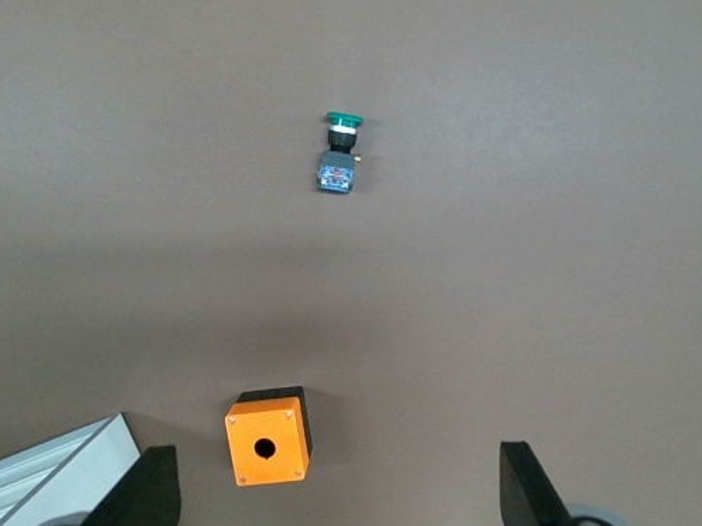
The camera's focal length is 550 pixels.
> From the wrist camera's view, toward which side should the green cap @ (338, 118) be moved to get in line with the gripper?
right
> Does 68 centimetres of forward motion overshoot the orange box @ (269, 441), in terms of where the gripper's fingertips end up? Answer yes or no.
yes
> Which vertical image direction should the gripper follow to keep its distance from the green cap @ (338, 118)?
down
